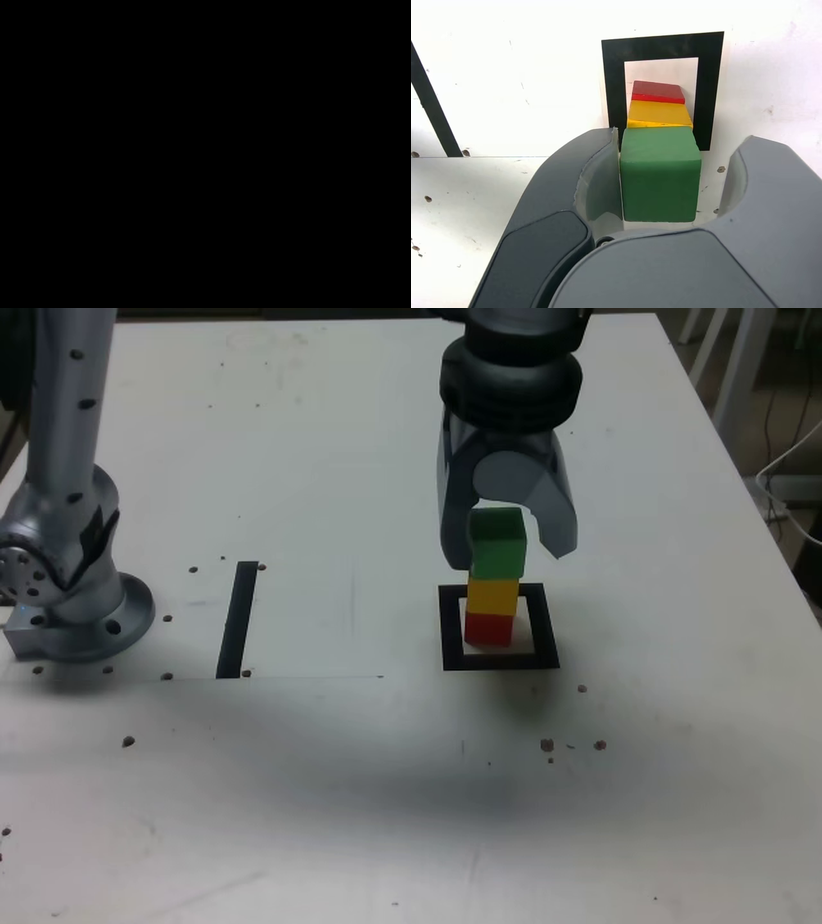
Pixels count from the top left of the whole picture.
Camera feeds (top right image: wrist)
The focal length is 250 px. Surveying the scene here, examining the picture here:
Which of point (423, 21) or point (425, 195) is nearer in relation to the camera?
point (423, 21)

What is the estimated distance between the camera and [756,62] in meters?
0.203

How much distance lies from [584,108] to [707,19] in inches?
4.94

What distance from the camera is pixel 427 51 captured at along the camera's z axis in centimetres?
22.6

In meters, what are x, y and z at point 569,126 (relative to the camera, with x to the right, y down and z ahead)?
(-0.044, -0.028, 0.248)

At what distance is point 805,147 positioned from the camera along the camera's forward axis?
23.4cm

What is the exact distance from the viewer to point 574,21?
201mm

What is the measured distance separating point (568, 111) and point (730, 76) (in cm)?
14.7

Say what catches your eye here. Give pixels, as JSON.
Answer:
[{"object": "solid green cube", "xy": [660, 174]}]

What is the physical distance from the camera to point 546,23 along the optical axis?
8.03 inches

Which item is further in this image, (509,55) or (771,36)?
(509,55)

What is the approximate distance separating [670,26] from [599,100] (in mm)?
84

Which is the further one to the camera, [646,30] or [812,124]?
[812,124]

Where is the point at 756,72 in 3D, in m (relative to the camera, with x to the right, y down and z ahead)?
(0.118, -0.068, 0.206)

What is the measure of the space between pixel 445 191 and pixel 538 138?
0.155m

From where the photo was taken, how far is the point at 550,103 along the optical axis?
0.238m

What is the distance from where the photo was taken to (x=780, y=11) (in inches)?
7.25

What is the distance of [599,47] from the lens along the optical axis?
20.9 cm
